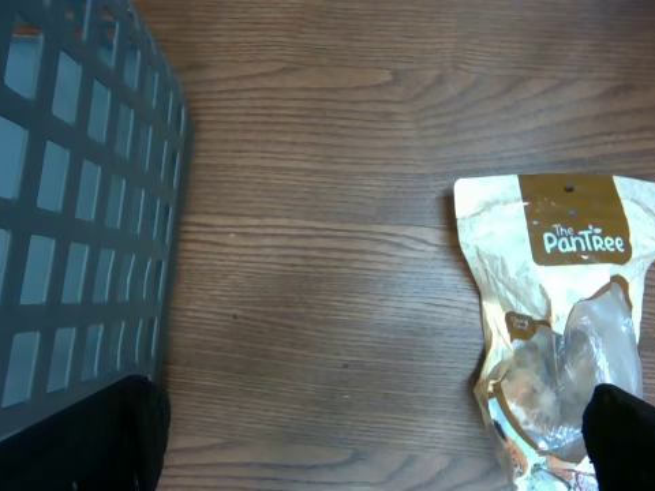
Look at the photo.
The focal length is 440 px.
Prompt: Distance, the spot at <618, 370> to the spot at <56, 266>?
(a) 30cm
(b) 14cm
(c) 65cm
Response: (a) 30cm

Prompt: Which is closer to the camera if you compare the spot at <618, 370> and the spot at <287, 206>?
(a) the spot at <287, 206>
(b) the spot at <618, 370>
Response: (b) the spot at <618, 370>

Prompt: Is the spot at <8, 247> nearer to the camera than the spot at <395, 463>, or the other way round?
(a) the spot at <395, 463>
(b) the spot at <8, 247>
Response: (b) the spot at <8, 247>

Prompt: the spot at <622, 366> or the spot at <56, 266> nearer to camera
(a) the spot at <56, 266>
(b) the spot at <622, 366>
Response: (a) the spot at <56, 266>

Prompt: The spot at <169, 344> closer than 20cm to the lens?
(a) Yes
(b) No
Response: (b) No

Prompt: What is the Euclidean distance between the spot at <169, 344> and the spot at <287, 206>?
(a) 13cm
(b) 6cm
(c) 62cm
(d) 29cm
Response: (a) 13cm

